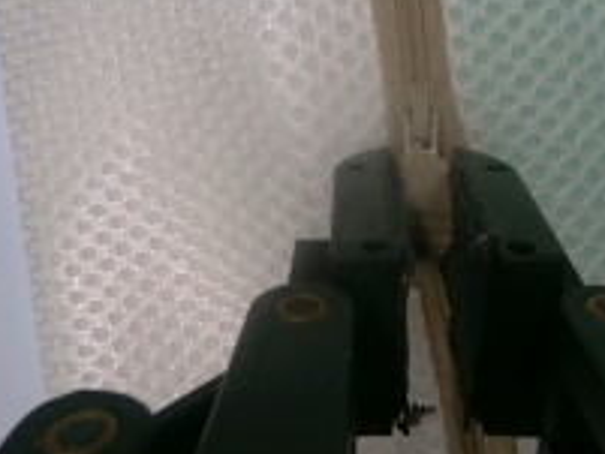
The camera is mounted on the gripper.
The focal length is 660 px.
The spot at pixel 40,97 sits 0.138 meters from the camera.
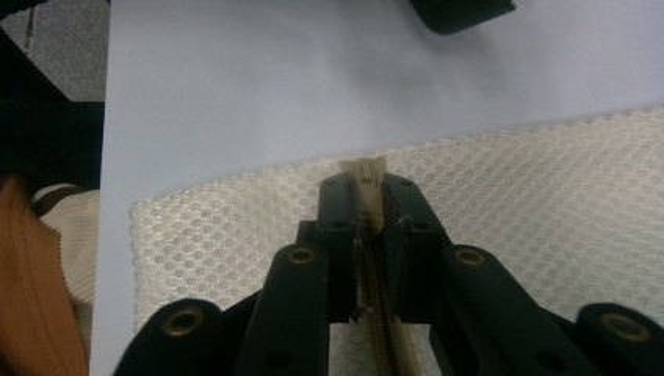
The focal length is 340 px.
The spot at pixel 176,127 sits 0.134 meters from the camera.
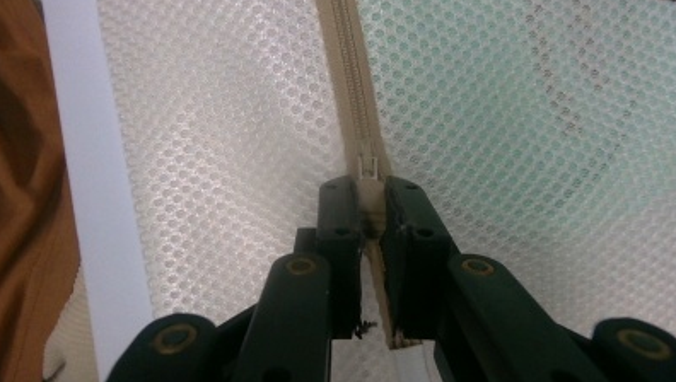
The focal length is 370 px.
The spot at pixel 413,87 sits 0.131 meters from the camera.
